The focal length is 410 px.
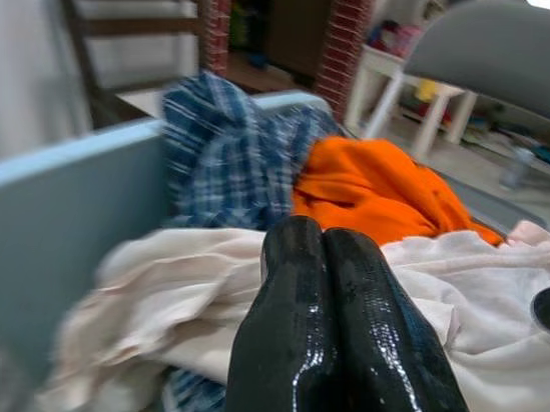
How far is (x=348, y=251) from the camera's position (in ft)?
0.261

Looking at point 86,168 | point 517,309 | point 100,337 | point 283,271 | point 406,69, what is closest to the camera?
point 283,271

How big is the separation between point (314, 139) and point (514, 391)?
0.243 m

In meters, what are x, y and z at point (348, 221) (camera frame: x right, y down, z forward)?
(0.047, 0.011, 0.259)

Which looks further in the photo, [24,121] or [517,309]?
[24,121]

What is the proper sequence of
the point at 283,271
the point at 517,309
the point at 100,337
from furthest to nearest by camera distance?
the point at 100,337 → the point at 517,309 → the point at 283,271

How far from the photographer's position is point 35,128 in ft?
3.154

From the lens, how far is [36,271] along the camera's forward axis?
0.278m

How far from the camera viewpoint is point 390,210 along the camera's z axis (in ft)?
0.863

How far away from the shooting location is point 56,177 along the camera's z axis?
0.267 metres

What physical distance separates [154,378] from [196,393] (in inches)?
1.76

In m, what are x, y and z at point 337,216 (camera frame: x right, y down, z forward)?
(0.041, 0.007, 0.265)

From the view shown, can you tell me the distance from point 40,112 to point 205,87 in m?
0.818

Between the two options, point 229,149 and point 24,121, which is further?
point 24,121

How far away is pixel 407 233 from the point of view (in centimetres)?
24.8

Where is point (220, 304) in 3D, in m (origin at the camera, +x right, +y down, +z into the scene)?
(-0.027, 0.050, 0.201)

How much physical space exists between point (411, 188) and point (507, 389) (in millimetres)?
155

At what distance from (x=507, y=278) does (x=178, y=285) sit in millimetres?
173

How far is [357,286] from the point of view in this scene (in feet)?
0.221

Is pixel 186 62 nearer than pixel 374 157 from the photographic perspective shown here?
No

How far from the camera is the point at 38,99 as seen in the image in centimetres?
94.2

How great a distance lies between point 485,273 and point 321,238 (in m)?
0.156

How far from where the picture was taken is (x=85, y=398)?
0.229 meters
